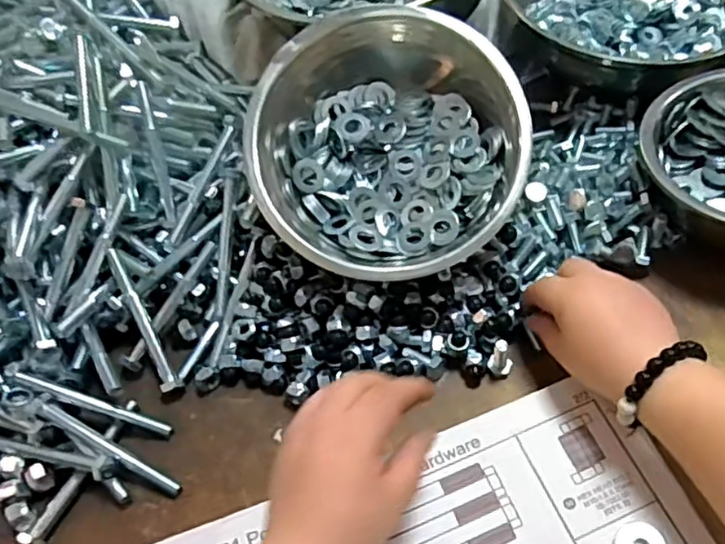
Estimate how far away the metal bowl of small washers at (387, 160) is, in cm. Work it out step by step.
Endpoints: (242, 142), (533, 142)
Actual span ≈ 20.5 cm
Span in pixels = 533 - 242 = 291 px
Focal length ≈ 640 px
Distance from the camera = focal length × actual span / span in pixels = 640 × 20.5 / 291 = 45.1 cm
